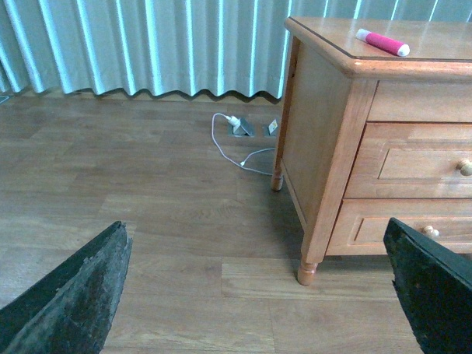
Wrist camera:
In the left-right direction, how far is the pink marker from the fingers? Give it in millimetres.
right 224 mm
By how much should the gripper move forward to bring its tips level with the pink marker? Give it in millimetres.
386 mm
In the wrist cam view, is the pink marker up or down from where the gripper points, and by how much? Give it in millimetres.
up 8 mm
